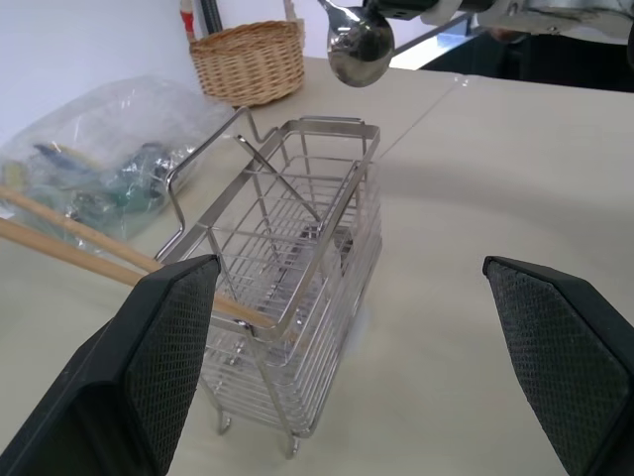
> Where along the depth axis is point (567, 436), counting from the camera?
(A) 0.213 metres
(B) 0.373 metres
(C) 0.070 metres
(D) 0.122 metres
(C) 0.070 metres
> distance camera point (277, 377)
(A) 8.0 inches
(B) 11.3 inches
(A) 8.0 inches
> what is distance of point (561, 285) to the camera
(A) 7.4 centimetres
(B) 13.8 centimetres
(A) 7.4 centimetres
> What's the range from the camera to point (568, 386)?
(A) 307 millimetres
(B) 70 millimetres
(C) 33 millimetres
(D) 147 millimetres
(B) 70 millimetres
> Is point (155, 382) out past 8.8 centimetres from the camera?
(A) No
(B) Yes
(A) No
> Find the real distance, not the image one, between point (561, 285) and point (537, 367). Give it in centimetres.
1.8 centimetres
